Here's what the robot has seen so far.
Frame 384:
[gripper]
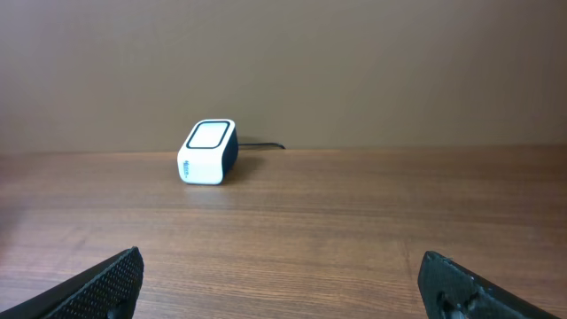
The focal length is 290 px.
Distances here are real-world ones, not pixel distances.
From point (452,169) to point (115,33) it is 28 inches.
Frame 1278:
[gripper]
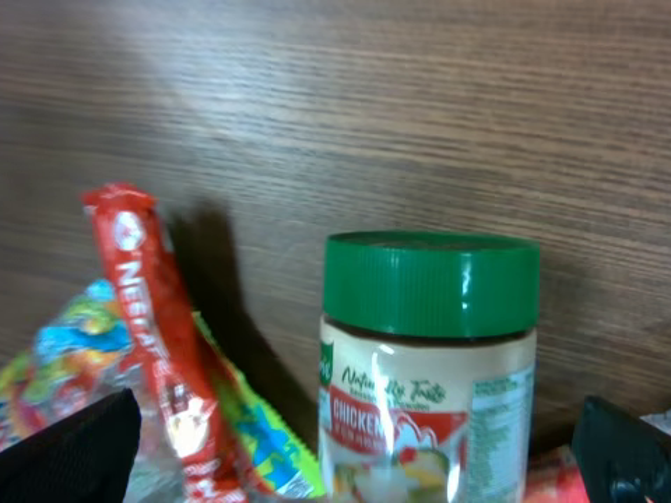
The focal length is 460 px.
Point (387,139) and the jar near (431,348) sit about 4 inches from each other.
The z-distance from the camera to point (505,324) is 5 inches.
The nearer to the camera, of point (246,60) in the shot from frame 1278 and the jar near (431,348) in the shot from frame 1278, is the jar near (431,348) in the shot from frame 1278.
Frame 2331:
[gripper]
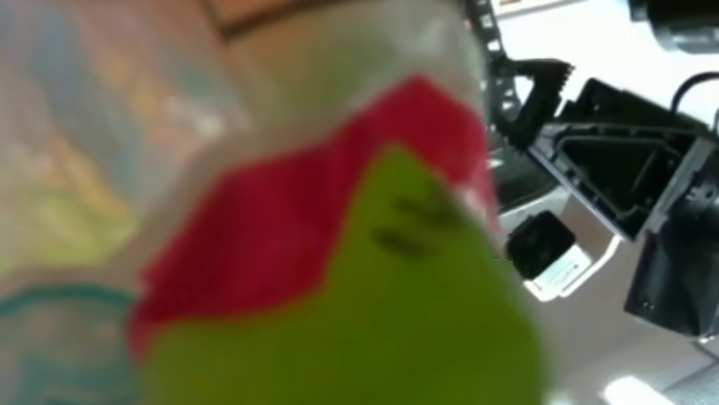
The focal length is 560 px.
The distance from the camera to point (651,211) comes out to 10 inches.
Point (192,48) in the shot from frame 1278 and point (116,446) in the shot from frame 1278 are 7 inches apart.
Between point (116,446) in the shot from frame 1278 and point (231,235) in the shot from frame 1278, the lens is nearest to point (116,446) in the shot from frame 1278.
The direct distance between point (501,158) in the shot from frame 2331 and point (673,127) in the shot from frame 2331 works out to 5 inches.
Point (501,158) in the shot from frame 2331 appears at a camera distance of 14 inches.
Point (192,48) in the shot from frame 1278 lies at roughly 8 inches from the camera.
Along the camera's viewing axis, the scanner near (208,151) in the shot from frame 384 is 20 inches out.
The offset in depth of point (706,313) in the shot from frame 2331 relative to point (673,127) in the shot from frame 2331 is 3 inches.
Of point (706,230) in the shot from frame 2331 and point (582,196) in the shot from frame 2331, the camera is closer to point (582,196) in the shot from frame 2331.
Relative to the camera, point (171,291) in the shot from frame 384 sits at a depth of 12 inches.
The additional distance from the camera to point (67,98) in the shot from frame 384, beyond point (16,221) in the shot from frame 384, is 8 inches.
